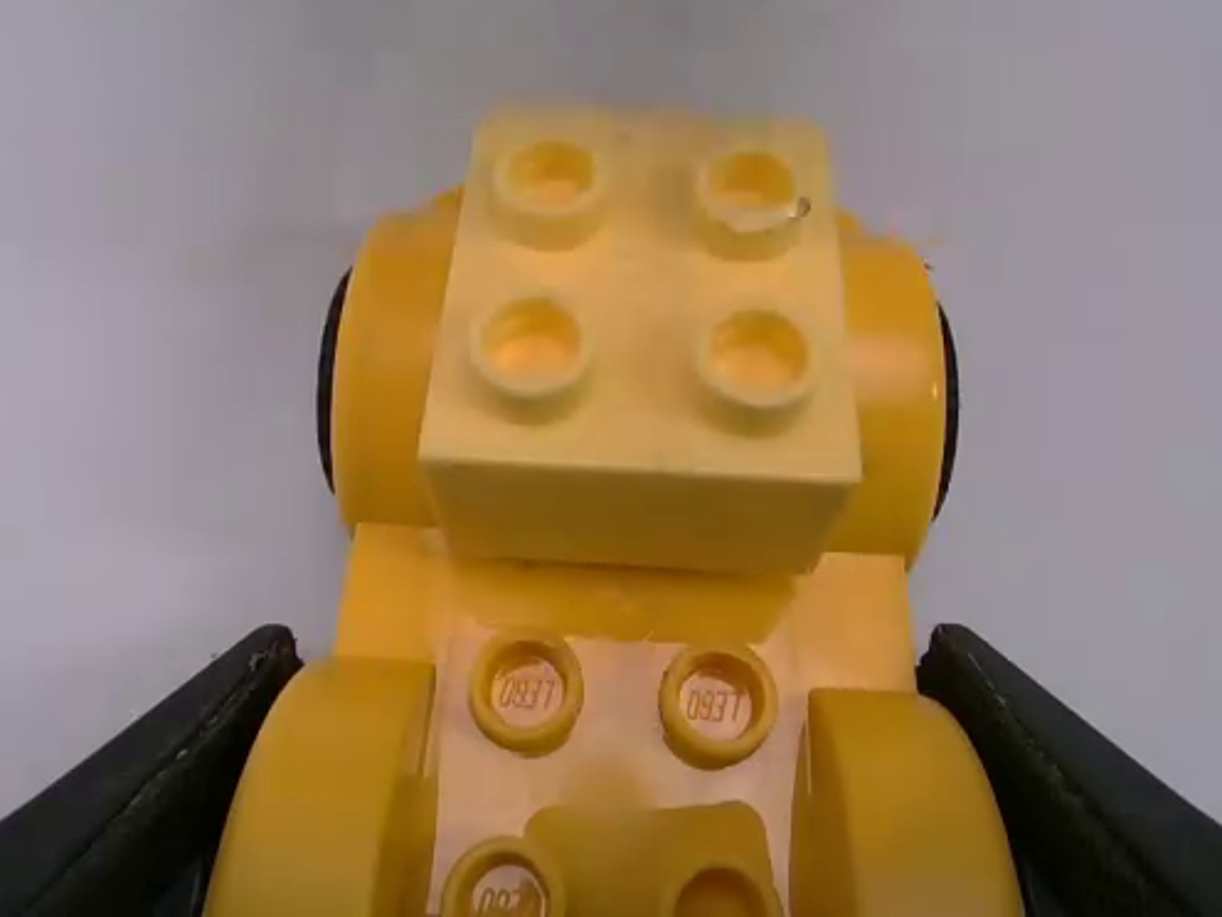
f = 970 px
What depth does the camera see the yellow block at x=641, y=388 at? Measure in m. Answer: 0.072 m
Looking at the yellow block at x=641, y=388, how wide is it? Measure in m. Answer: 0.032 m
